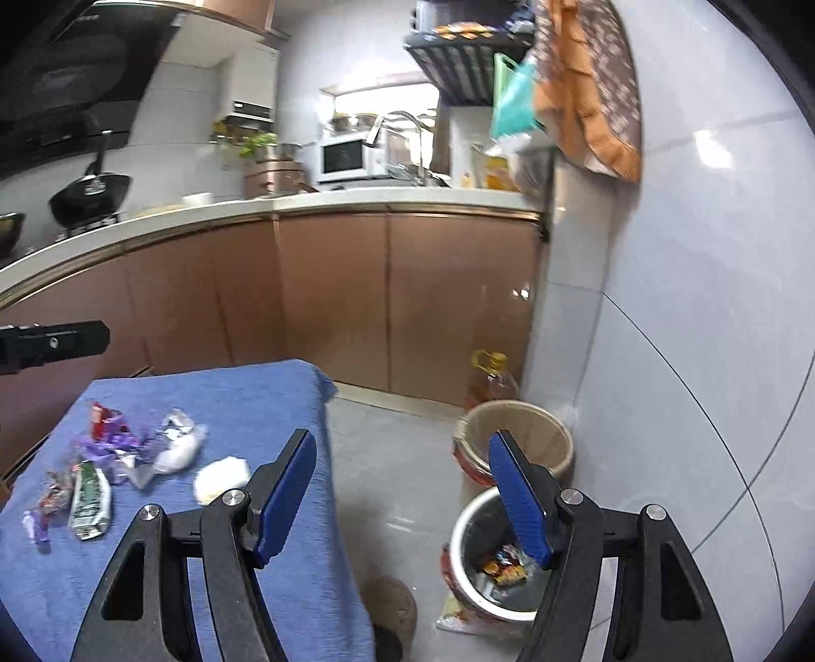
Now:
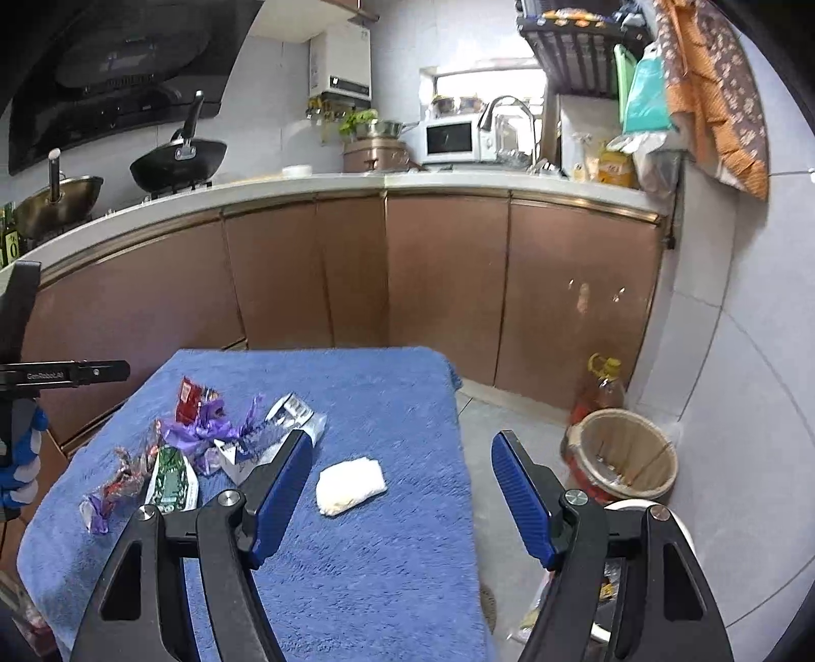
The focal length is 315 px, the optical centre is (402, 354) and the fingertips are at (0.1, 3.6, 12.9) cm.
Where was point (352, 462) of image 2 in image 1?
[221, 461]
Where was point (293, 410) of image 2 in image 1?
[178, 422]
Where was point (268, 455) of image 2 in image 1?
[160, 460]
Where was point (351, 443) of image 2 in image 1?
[226, 447]
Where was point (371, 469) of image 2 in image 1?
[238, 466]
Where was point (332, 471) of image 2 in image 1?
[206, 469]
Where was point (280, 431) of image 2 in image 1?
[168, 440]
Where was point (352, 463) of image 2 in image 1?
[221, 462]
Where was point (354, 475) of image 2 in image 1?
[222, 471]
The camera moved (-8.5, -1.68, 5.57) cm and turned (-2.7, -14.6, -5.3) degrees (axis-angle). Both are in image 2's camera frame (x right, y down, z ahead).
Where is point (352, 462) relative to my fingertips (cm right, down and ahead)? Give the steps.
Same point in image 1: (221, 461)
Lens distortion: too large to triangulate
Estimated depth ≈ 31.3 cm
Right of the camera ≈ -5.2 cm
Down from the camera ≈ 11.3 cm
From the fingertips = (right, down, depth) − fingertips = (-5.2, 11.3, 31.3) − (0.1, 3.6, 12.9) = (-5.3, 7.7, 18.4) cm
Would the fingertips close on that exact spot? no
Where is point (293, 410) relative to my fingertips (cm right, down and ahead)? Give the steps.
Same point in image 1: (178, 422)
Lens distortion: too large to triangulate
Estimated depth ≈ 35.6 cm
Right of the camera ≈ -13.0 cm
Down from the camera ≈ 6.7 cm
From the fingertips = (right, down, depth) − fingertips = (-13.0, 6.7, 35.6) − (0.1, 3.6, 12.9) = (-13.1, 3.1, 22.7) cm
Would the fingertips close on that exact spot? no
